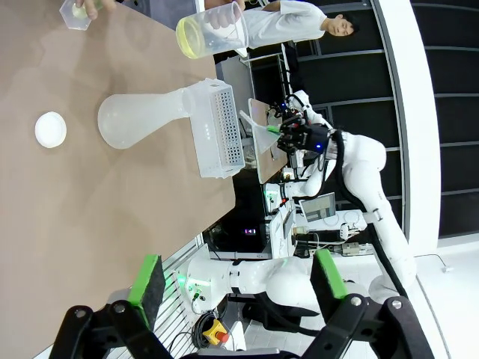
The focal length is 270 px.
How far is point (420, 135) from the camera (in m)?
3.777
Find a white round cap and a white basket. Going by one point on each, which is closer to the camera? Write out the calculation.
White round cap: at (50, 127), depth ≈ 32.0 cm
White basket: at (215, 126), depth ≈ 90.1 cm
Depths: 32.0 < 90.1
Closer: white round cap
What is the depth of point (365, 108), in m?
4.176
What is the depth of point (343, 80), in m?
4.203
